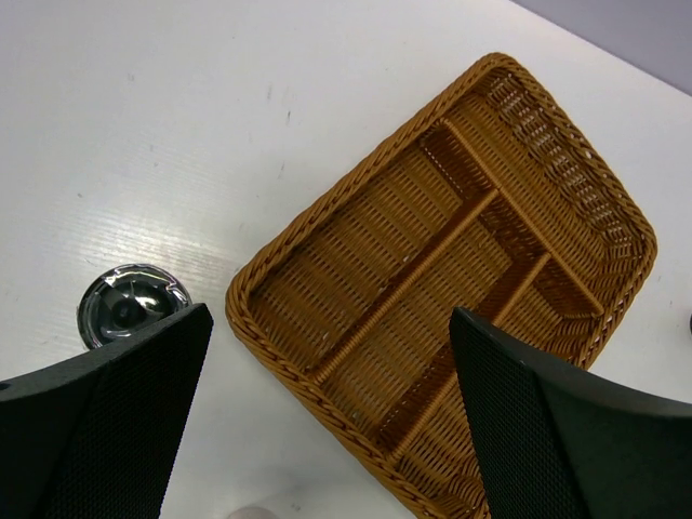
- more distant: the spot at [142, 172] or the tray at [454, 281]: the tray at [454, 281]
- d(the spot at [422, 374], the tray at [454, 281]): 9.8 cm
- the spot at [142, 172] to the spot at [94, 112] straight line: 6.3 cm
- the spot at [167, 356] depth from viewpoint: 11.6 cm
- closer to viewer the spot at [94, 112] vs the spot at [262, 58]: the spot at [94, 112]
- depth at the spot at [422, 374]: 40.1 cm
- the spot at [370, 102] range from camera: 43.3 cm
